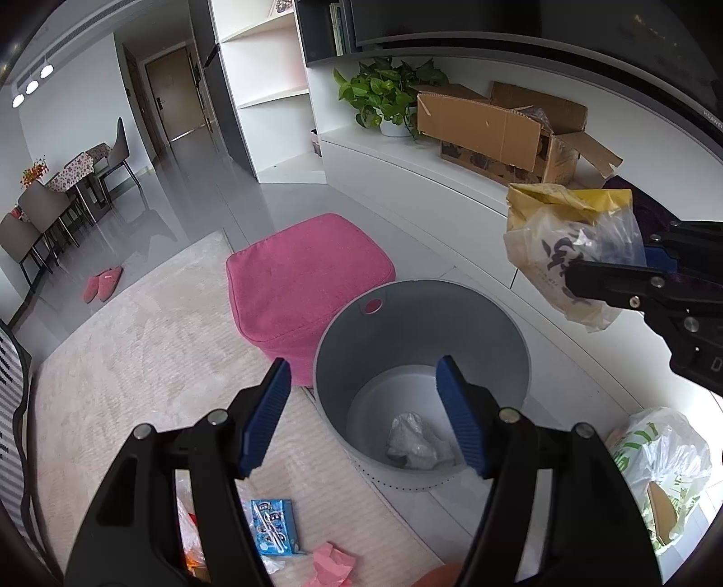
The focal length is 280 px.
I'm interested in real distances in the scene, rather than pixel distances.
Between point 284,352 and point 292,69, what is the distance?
4.417 ft

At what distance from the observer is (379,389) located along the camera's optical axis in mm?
471

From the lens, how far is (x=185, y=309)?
2.411 feet

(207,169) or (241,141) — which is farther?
(207,169)

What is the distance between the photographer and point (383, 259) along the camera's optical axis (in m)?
0.455

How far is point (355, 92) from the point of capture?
26.41 inches

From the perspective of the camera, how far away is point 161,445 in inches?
2.37

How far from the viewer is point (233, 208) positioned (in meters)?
1.164

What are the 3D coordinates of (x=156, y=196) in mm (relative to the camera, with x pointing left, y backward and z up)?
(1658, -1670, 769)

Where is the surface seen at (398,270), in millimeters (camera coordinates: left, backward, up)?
(-96, -753, 61)

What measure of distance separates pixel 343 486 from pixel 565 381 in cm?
50.3

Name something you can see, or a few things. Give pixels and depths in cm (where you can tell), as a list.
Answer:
- grey bin [515,348]: 26.5 cm
- rug [136,343]: 66.4 cm
- blue packet [271,526]
- bubble wrap [418,440]: 38.1 cm
- pink scrap [332,565]

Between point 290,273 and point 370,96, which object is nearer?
point 290,273

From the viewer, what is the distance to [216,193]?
1.361m

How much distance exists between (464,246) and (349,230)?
0.315 m

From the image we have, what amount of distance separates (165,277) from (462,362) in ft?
3.399

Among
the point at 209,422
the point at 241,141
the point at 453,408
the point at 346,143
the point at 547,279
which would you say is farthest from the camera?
the point at 241,141

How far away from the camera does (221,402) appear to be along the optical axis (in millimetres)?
526
